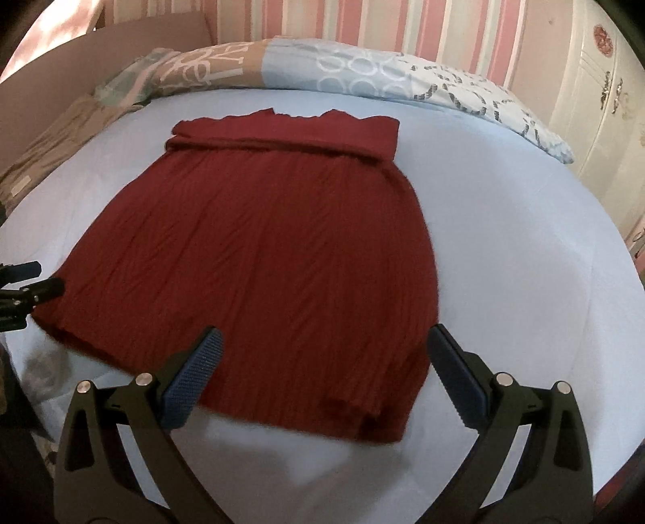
**Question:** Tell me the distance between the camera and pixel (317, 228). Tell me briefly.
**Answer:** Estimated at 23.3 cm.

**Question:** What distance separates pixel (217, 182) from the camera? Tell me briefly.
**Answer:** Estimated at 27.8 cm.

**Question:** From this vantage point, how far off is pixel (200, 355)? Tell me briefly.
**Answer:** Looks like 8.5 cm.

**Question:** Range to pixel (470, 121)? Tell me briefly.
**Answer:** Its depth is about 60.1 cm.

**Question:** From where this photo was taken, how far away is pixel (314, 384)? Tell me briefly.
**Answer:** 14.2 cm, roughly.

**Question:** When you look at this picture and think about how far things are from the camera, which would you say is nearer, pixel (124, 148) or pixel (406, 261)? Tell me briefly.
**Answer:** Pixel (406, 261).

